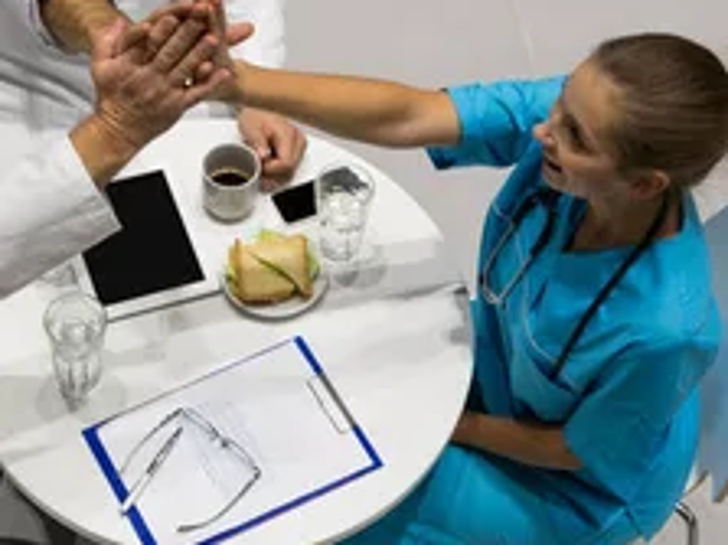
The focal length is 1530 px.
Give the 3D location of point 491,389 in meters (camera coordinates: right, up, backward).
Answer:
(0.19, -0.18, -2.39)

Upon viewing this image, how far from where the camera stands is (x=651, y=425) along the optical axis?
210cm

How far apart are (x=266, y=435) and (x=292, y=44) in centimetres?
161

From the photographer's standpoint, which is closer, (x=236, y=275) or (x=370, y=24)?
(x=236, y=275)

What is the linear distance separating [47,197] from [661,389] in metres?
0.83

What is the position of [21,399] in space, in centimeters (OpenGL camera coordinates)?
(-47, -18, -207)

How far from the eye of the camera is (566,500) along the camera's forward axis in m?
2.32

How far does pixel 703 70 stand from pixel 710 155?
11cm

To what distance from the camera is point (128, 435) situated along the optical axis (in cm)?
205

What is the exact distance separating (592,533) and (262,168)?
0.73 m

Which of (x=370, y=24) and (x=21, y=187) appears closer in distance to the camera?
(x=21, y=187)

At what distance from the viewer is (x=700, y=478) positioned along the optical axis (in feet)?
7.88

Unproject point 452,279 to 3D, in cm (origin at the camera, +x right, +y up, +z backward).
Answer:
(13, -1, -228)

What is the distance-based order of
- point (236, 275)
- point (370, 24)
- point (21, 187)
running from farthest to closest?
point (370, 24) → point (236, 275) → point (21, 187)

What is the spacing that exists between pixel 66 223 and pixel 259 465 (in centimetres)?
43

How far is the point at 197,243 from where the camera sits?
2269 millimetres

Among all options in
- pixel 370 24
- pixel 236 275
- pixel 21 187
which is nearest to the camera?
pixel 21 187

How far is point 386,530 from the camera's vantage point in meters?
2.32

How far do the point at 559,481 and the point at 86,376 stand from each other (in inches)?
28.6

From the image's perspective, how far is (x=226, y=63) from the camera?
2.16 metres

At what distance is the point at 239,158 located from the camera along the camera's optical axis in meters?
2.31

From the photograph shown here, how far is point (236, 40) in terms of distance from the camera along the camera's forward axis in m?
2.26
